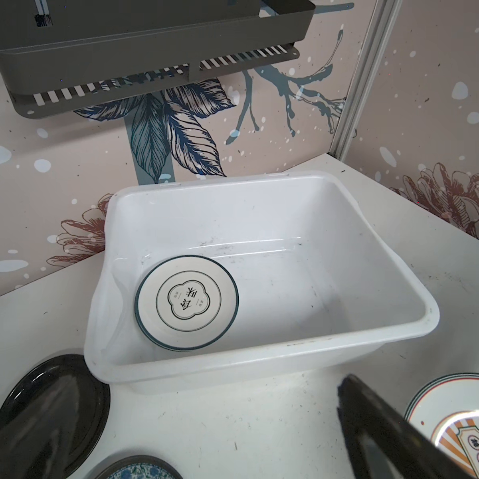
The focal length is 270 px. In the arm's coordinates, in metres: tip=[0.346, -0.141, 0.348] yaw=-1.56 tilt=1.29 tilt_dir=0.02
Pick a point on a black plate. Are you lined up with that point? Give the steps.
Black plate: at (57, 406)
Going straight down, the gripper lands: below the picture
Gap right in the picture: about -0.045 m
Gap up in the picture: about -0.007 m (measured in the arm's xy plane; from this camera angle, the point appears above the landing spot)
Picture right, in the arm's axes = (cos(yaw), sin(yaw)) = (cos(-1.56), sin(-1.56)) = (0.011, -1.000)
Picture up, in the arm's axes = (-sin(yaw), cos(yaw)) = (1.000, 0.011)
Move = gap right * picture right + gap up * picture up = -0.045 * (0.011, -1.000) + (-0.007) * (1.000, 0.011) = (-0.007, 0.045) m
Goal = tip + move = (0.346, -0.141) + (-0.007, 0.045) = (0.339, -0.096) m
Distance to move = sqrt((-0.007)^2 + 0.045^2) = 0.046 m
Lined up (within 0.02 m)? 0.046 >= 0.02, so no
